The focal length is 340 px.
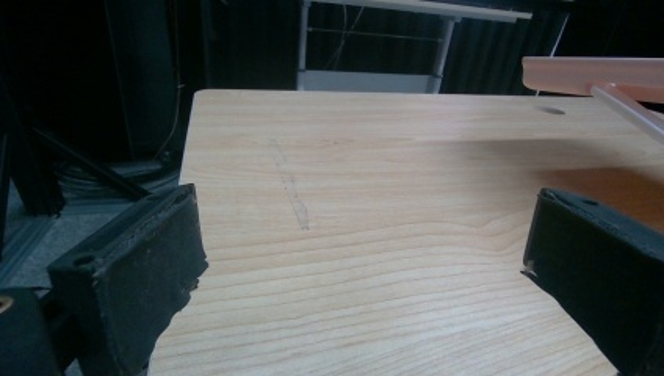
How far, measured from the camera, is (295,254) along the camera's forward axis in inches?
9.17

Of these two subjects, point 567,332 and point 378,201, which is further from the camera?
point 378,201

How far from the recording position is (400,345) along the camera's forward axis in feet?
0.590

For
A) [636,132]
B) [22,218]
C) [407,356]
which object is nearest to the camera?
[407,356]

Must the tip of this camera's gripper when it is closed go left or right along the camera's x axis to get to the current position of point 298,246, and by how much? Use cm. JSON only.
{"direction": "left", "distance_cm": 3.3}

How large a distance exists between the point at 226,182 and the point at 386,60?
4.165 ft

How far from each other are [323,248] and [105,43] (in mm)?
1354

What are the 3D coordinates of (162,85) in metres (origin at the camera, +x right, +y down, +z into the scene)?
(-0.658, -0.398, 1.307)

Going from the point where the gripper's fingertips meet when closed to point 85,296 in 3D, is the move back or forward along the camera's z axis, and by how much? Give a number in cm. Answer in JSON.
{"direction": "back", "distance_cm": 5.8}

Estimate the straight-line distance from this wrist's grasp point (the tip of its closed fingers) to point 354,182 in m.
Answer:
0.207

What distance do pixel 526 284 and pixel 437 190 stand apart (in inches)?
4.66

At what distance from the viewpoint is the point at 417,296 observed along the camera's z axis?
0.209m

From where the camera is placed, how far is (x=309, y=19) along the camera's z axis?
4.157 ft

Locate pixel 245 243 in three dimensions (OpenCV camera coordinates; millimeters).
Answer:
(-61, 39, 238)

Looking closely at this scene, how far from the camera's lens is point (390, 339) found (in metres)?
0.183

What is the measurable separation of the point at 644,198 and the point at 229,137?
43.3 centimetres

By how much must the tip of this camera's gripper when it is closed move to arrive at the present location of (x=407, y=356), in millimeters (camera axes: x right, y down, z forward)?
(30, 79, 61)

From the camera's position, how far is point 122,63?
1237mm

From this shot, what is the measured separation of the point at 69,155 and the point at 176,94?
1.390 ft

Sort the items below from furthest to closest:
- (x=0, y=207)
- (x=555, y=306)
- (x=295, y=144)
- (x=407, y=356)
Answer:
(x=0, y=207) → (x=295, y=144) → (x=555, y=306) → (x=407, y=356)

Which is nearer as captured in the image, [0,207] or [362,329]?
[362,329]

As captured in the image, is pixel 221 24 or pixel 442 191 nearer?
pixel 442 191

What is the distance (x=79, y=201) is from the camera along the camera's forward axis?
4.230 feet

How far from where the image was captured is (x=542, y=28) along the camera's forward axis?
4.913ft

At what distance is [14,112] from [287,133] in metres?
1.118

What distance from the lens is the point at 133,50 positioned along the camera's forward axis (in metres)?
1.227

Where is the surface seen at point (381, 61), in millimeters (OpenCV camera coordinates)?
(204, -525, 1410)
